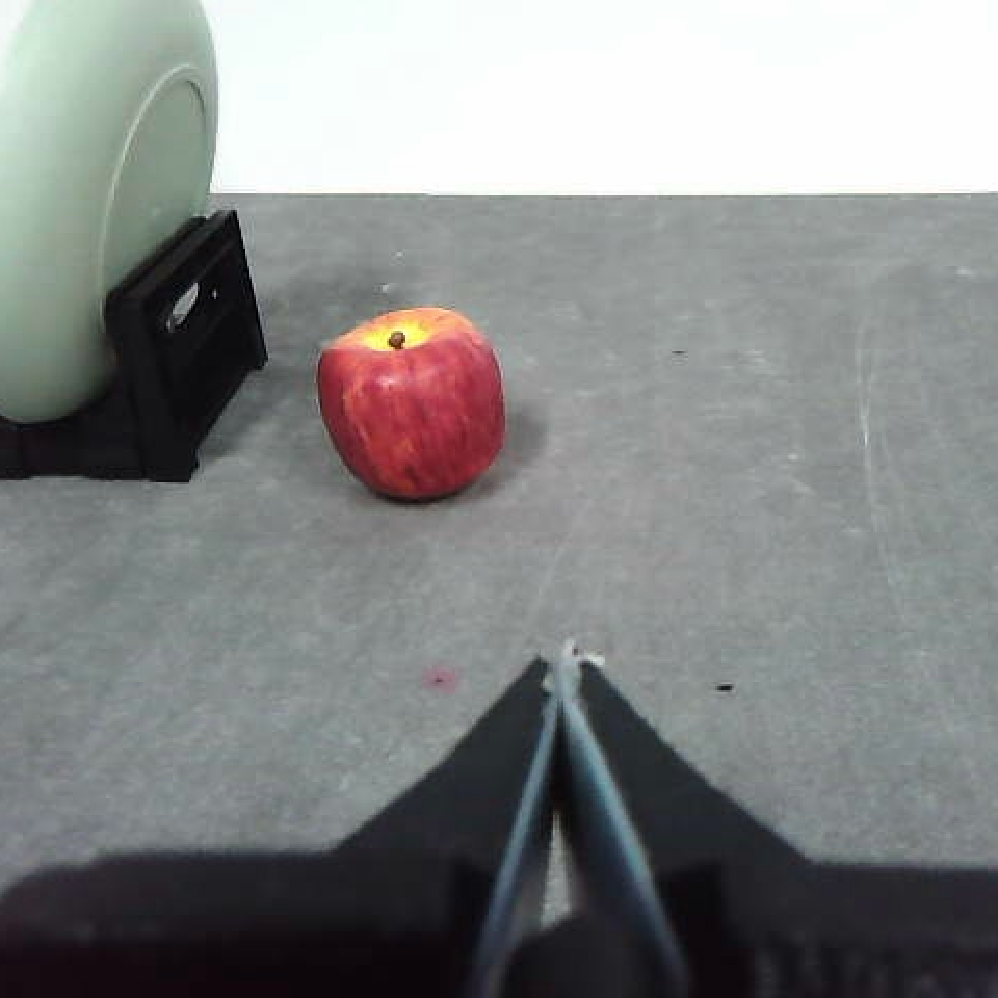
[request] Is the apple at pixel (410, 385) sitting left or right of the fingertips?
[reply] Left
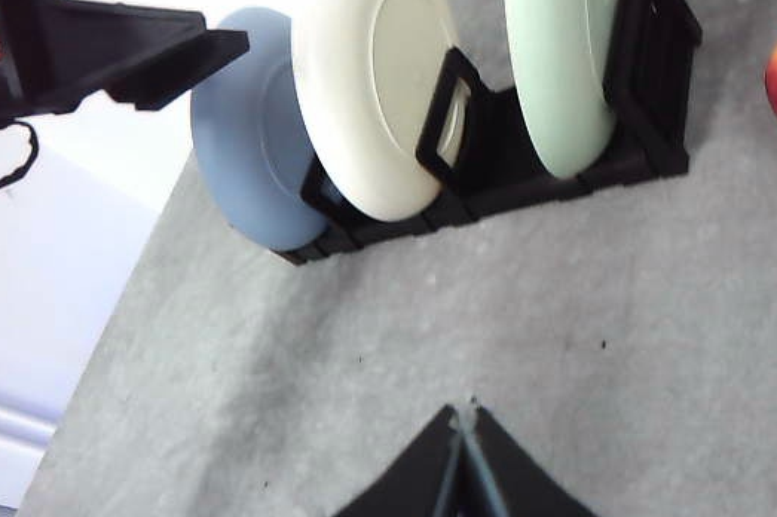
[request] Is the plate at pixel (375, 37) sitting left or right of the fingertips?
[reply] Left
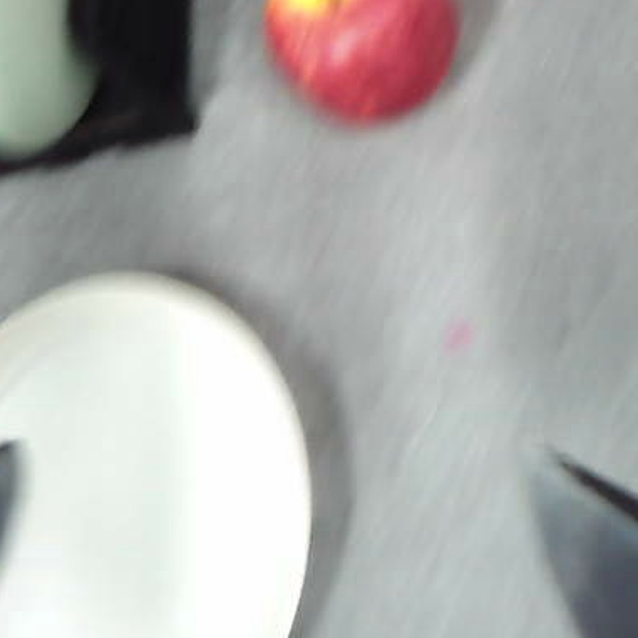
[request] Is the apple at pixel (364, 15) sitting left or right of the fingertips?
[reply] Right
